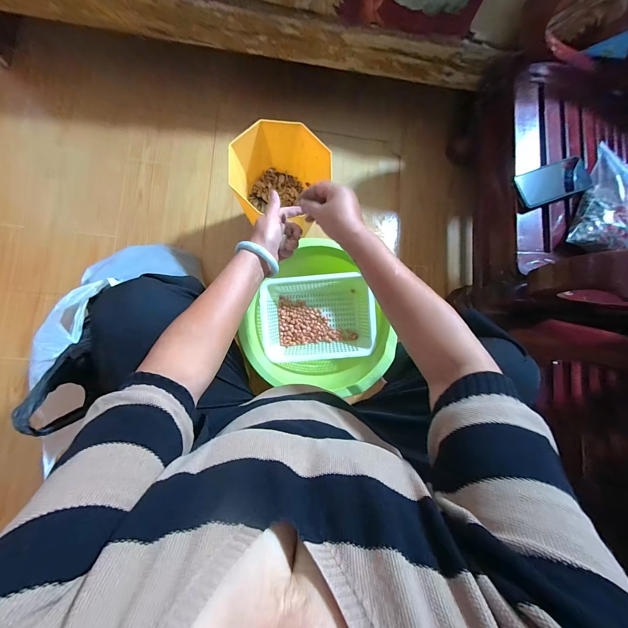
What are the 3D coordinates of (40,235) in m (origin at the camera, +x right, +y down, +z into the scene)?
(-0.738, -0.213, 0.742)

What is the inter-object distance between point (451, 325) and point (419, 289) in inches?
2.22

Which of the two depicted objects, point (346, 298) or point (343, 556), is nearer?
point (343, 556)

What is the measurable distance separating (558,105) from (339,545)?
959 millimetres

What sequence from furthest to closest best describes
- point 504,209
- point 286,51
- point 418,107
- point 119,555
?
point 418,107 → point 286,51 → point 504,209 → point 119,555

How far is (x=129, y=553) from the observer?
16.6 cm

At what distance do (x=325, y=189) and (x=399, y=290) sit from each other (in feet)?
0.637

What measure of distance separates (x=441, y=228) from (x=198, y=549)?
3.178ft

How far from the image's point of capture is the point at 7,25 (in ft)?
2.275

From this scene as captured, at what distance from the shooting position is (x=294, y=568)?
0.193 metres

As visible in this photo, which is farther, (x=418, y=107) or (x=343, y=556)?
(x=418, y=107)

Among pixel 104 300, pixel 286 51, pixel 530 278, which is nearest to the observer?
pixel 104 300

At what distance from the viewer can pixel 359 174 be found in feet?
3.020

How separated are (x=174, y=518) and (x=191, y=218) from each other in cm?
80.6

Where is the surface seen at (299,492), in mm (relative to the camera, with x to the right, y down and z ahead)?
(-12, 145, 222)

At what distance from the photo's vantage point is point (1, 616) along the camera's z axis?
5.19 inches

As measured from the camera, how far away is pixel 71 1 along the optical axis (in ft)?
2.015

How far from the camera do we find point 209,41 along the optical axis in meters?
0.676

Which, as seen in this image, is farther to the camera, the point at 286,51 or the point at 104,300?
the point at 286,51

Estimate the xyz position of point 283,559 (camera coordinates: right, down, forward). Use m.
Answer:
(-0.021, 0.171, 0.191)

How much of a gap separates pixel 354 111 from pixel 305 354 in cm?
85.9

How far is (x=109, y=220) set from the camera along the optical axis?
30.68 inches

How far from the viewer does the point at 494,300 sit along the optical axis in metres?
0.653
